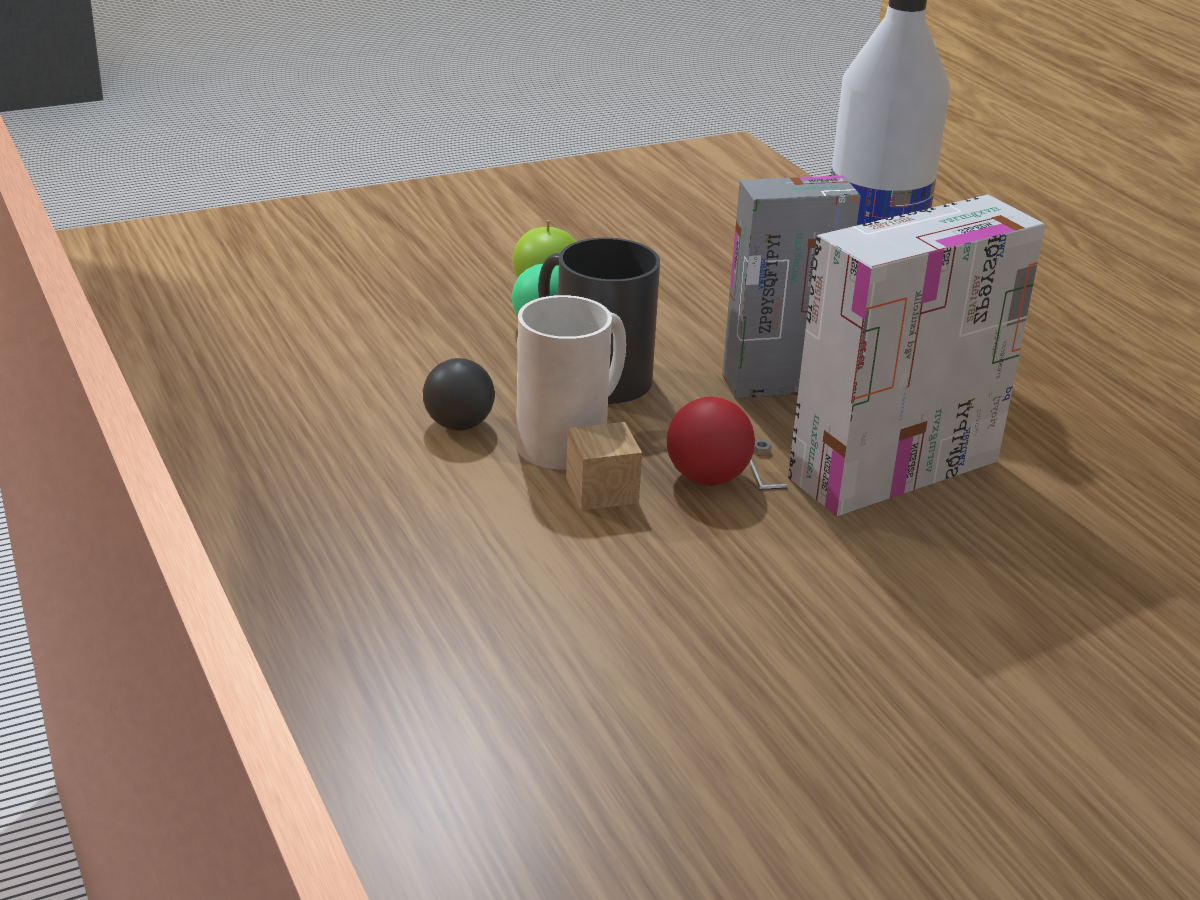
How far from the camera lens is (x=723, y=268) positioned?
1.562 meters

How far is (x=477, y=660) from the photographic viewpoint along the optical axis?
105.2 cm

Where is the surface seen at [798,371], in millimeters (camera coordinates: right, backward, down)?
(164, -1349, -65)

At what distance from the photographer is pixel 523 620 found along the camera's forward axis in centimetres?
108.9

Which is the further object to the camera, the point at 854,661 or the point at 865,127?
the point at 865,127

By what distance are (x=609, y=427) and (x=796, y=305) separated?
206 mm

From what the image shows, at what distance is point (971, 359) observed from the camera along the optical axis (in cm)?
120.4

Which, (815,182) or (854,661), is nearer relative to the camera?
(854,661)

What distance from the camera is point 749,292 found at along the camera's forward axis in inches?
51.15

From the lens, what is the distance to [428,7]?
4.541 meters

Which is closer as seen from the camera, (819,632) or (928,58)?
(819,632)

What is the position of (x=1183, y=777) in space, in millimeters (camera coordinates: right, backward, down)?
(353, -985, 198)

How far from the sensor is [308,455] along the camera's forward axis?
4.107 feet

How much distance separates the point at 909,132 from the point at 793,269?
15.0 centimetres

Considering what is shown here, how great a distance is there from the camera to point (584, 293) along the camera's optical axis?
128.8cm

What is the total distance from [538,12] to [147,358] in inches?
133.00

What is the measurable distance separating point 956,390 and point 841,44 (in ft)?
11.108
